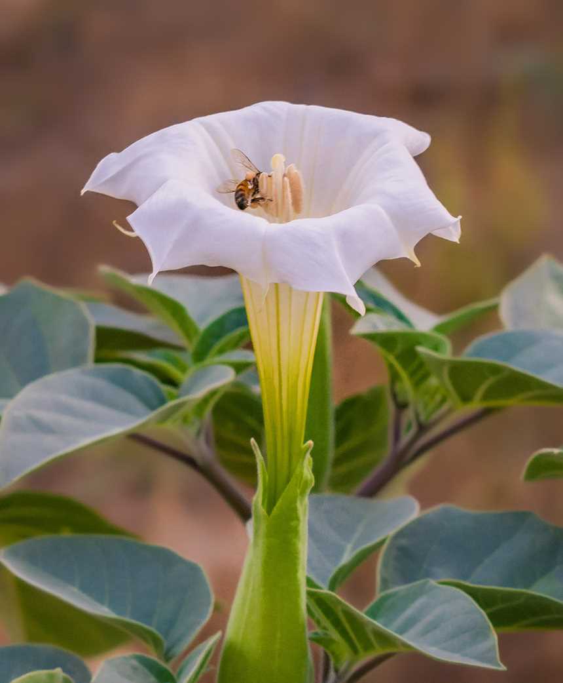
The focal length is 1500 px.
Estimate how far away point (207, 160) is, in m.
0.438
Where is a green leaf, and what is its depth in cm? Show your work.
Position in the image: (405, 625)
Opposite edges: (311, 617), (494, 632)
Size in pixels = √((494 - 311)² + (632 - 617)²) = 184 px
Real size ≈ 5.3 cm
Distance = focal length · real size / size in pixels = 1500 · 5.3 / 184 = 43.2 cm
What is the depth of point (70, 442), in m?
0.455
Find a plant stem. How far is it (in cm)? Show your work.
Position in the image: (415, 449)
Opposite edges: (356, 492), (487, 408)
Size in pixels = √((487 - 356)² + (492 - 408)²) = 156 px
Real size ≈ 5.6 cm
Distance = focal length · real size / size in pixels = 1500 · 5.6 / 156 = 53.8 cm
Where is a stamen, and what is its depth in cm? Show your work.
Position in the image: (282, 191)
Opposite edges: (278, 153), (285, 222)
Size in pixels = √((285 - 278)² + (222 - 153)²) = 69 px
Real size ≈ 2.0 cm
Distance = focal length · real size / size in pixels = 1500 · 2.0 / 69 = 43.5 cm
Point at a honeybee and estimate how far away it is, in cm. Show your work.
Position in the image: (245, 184)
Opposite edges: (239, 149), (251, 208)
Size in pixels = √((251 - 239)² + (208 - 149)²) = 60 px
Real size ≈ 1.8 cm
Distance = focal length · real size / size in pixels = 1500 · 1.8 / 60 = 45.0 cm
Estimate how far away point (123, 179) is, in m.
0.412
